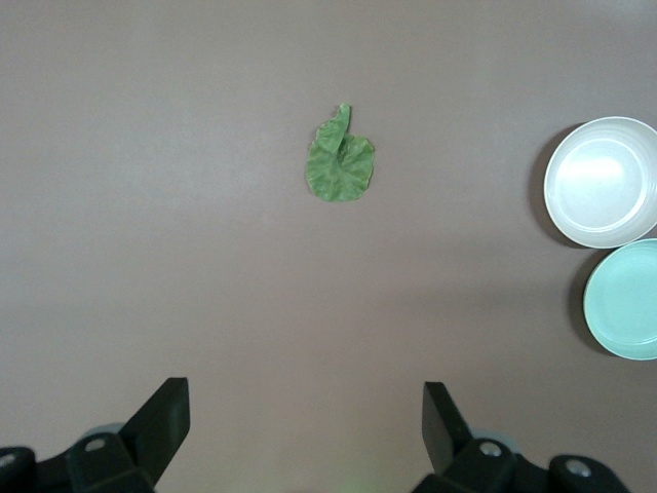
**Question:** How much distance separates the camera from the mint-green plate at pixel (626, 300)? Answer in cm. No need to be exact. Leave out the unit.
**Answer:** 64

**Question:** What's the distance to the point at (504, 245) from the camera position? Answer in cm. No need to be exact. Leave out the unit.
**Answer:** 64

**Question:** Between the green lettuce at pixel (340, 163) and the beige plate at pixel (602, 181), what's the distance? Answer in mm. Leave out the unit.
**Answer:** 410

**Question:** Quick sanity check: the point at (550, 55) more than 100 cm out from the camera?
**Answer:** nope

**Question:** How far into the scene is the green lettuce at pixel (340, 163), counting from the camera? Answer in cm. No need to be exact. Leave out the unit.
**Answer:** 62

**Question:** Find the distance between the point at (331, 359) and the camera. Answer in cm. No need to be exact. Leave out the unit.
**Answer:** 67

